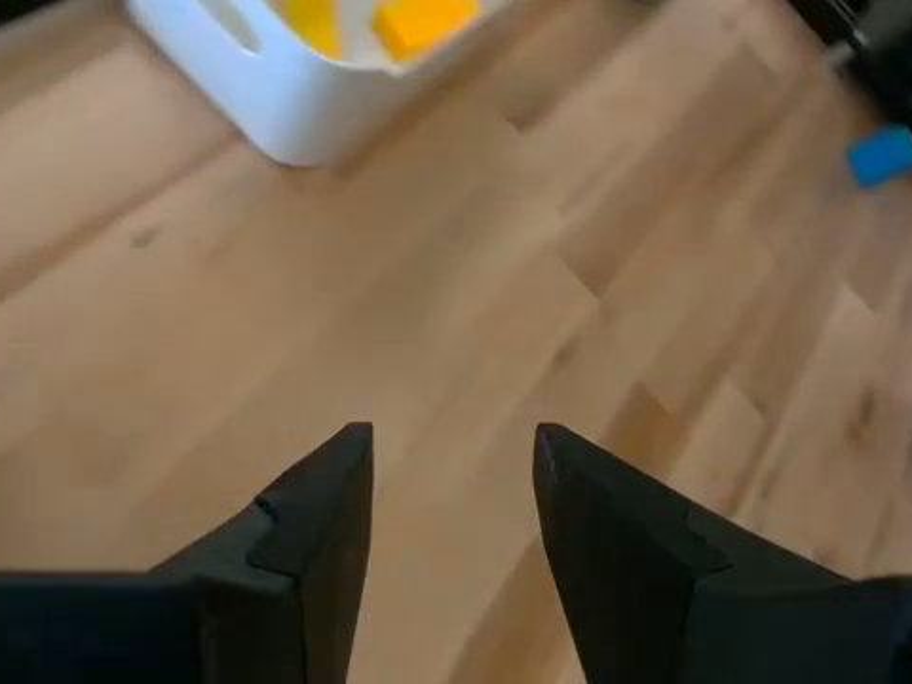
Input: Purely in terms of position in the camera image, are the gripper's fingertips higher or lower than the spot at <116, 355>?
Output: In the camera image, the gripper's fingertips appear lower than the spot at <116, 355>.
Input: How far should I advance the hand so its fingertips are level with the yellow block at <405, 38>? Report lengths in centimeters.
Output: 25.9 cm forward.
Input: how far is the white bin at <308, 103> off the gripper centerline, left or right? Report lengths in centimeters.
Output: 5.0 cm left, more or less.
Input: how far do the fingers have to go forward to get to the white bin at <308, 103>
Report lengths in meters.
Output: Roughly 0.165 m ahead of the tips.
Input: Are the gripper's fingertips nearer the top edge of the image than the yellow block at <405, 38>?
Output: No.
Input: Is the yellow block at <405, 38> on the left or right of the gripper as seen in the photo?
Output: The answer is left.
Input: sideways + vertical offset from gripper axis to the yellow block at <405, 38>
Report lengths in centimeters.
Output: Move 1.2 cm left and 9.8 cm up.
